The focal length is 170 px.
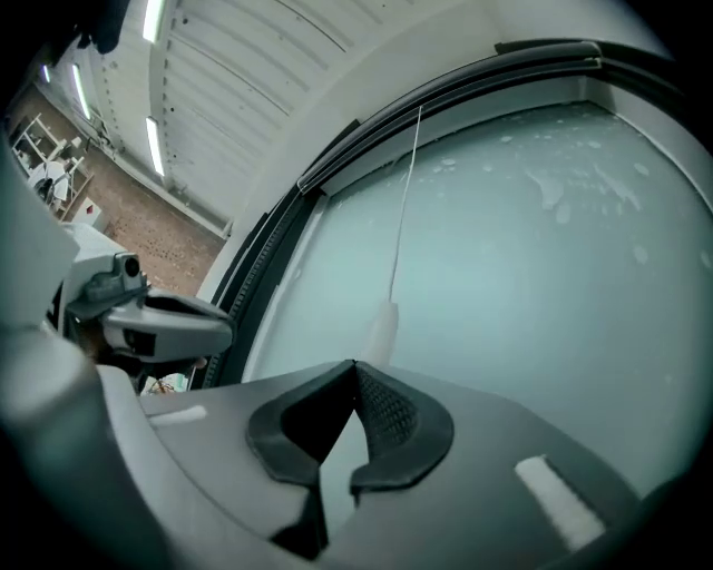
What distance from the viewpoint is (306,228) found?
21.96 inches

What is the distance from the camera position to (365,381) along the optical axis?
9.3 cm

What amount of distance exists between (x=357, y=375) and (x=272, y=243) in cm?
50.3

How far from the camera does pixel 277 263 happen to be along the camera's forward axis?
498 millimetres

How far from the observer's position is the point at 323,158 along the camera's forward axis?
1.616ft

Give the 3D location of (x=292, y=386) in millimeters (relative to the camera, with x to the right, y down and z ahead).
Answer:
(-29, 52, 69)

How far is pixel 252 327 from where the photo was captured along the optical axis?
423 millimetres

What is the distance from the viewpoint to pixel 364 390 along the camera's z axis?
9.2cm

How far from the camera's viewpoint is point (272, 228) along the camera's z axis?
0.530 m

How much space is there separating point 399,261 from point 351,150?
15.25 inches

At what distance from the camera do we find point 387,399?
7.4 centimetres

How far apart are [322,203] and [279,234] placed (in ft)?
0.662

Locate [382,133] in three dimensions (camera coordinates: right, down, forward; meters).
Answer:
(0.071, -0.357, 0.340)

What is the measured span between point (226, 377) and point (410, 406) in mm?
509

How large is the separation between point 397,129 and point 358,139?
0.384 feet

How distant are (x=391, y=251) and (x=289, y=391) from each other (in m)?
0.220

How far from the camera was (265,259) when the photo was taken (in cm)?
47.8

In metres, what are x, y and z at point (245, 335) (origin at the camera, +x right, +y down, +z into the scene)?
(-0.299, 0.163, 0.406)
